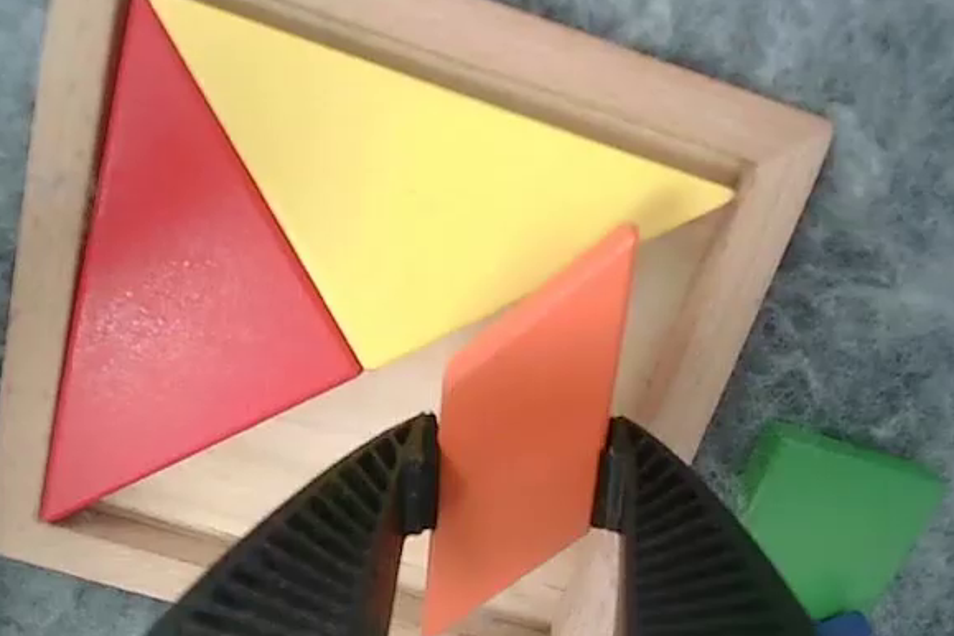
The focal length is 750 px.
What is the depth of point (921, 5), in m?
0.124
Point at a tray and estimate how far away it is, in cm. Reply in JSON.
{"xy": [462, 40], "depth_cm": 11.8}
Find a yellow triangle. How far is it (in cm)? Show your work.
Position in the image: (412, 195)
Edge pixels: (351, 345), (442, 87)
Size in pixels = √((442 - 351)² + (345 - 87)²) = 274 px
True size ≈ 4.8 cm
Distance = focal length × true size / size in pixels = 750 × 4.8 / 274 = 13.1 cm
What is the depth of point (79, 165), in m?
0.128
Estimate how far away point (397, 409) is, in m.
0.145
